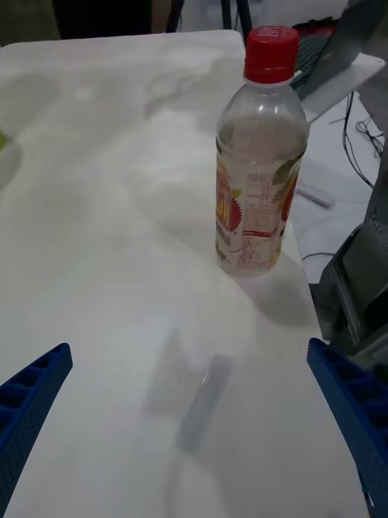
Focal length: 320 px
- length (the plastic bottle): 21 cm
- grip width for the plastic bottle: 6 cm
